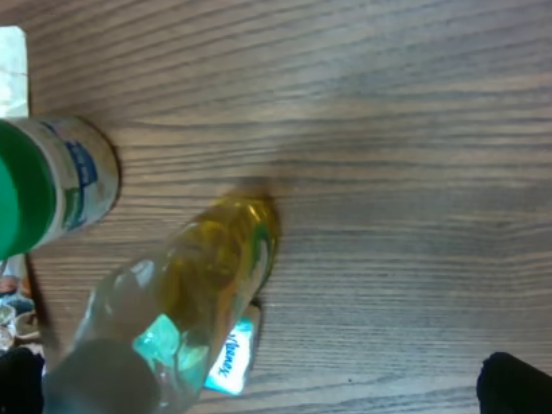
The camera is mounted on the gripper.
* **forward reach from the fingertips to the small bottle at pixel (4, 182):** 100mm
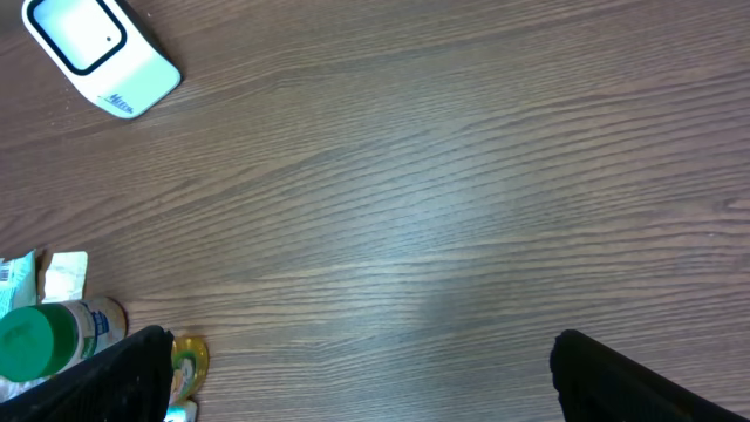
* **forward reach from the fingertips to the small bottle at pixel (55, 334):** 186mm
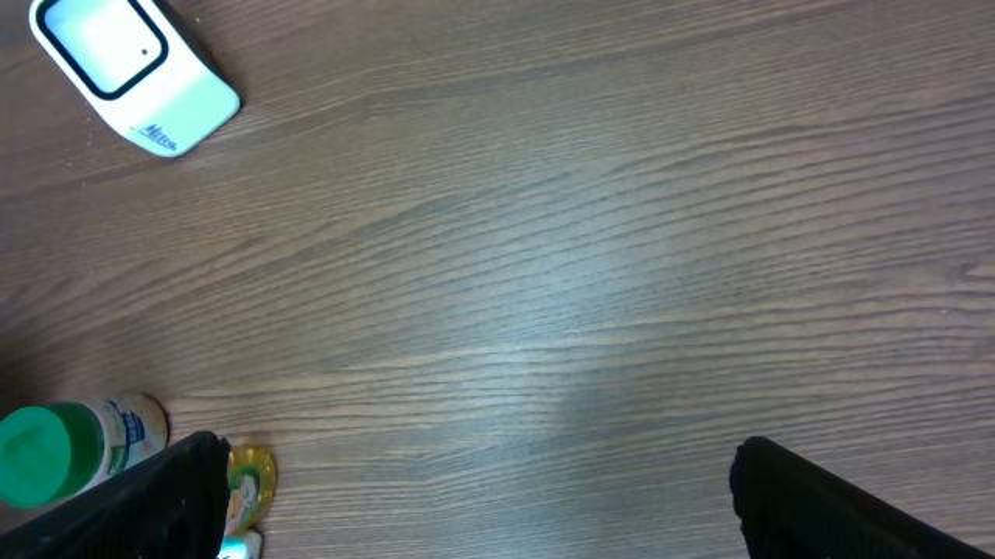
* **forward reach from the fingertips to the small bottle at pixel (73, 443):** 186mm
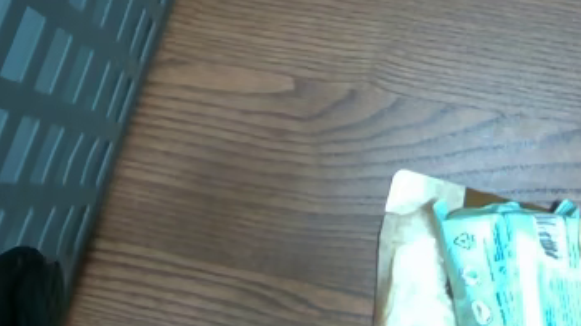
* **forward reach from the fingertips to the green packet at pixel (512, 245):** 149mm
